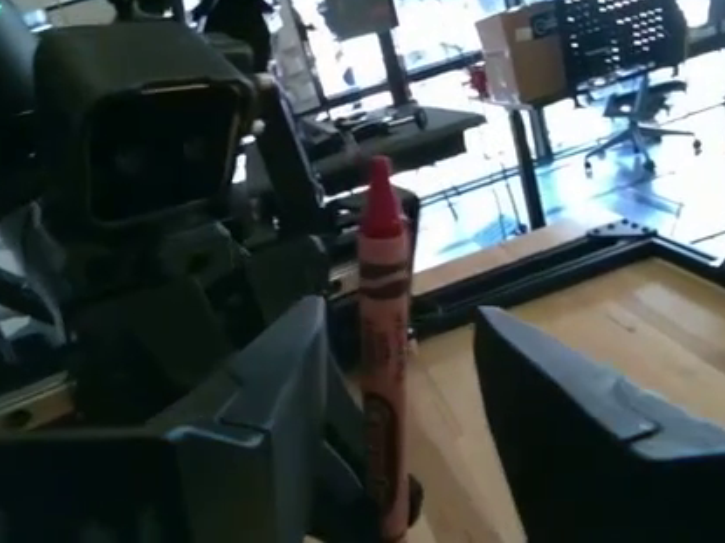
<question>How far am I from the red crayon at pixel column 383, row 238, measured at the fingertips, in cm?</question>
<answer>2.4 cm</answer>
